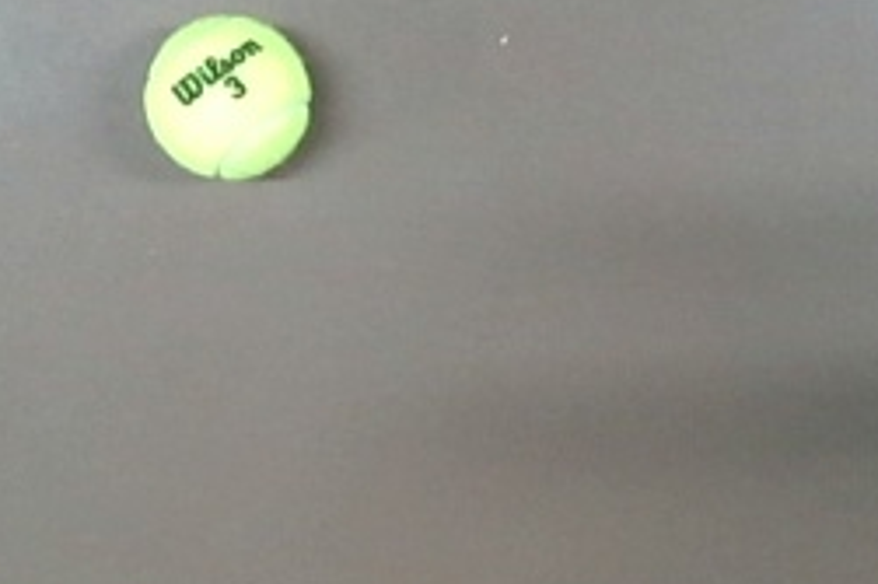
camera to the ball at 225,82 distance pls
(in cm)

Approx. 54.5 cm

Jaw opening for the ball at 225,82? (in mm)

Approx. 67 mm

